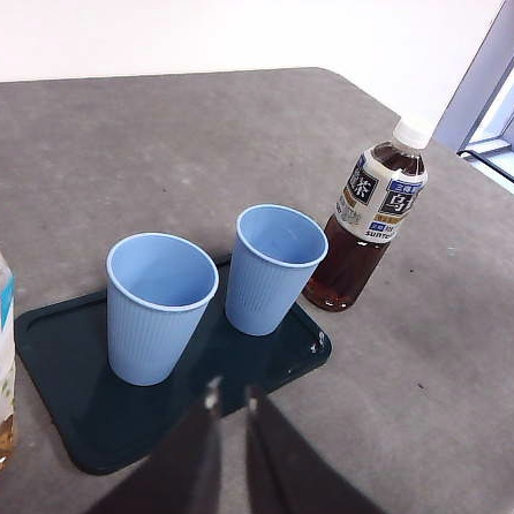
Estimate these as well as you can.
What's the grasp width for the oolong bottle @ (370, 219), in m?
0.061
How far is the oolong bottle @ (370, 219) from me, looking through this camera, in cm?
46.6
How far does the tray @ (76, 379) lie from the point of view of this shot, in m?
0.424
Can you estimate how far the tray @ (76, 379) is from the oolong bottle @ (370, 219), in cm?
28.6
